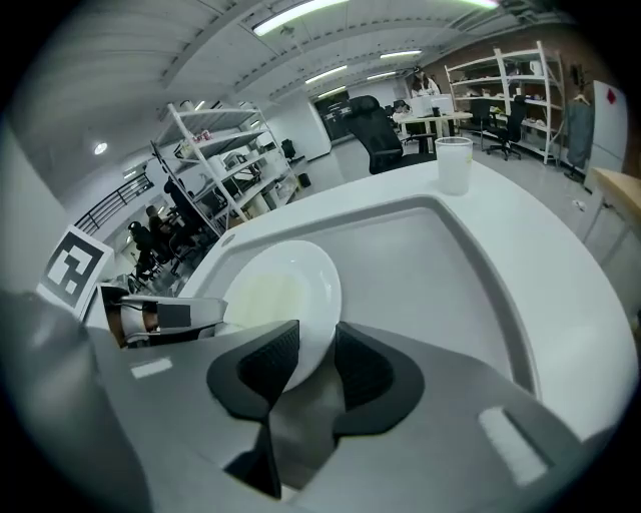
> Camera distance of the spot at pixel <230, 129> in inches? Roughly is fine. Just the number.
66
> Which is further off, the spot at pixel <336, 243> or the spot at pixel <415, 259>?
spot at pixel <336, 243>
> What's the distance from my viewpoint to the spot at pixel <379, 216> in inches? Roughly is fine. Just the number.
5
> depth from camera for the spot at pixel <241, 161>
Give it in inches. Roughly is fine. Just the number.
56
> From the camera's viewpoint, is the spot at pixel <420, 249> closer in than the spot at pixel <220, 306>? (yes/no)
yes
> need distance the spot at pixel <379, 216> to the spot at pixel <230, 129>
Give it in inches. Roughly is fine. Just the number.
106
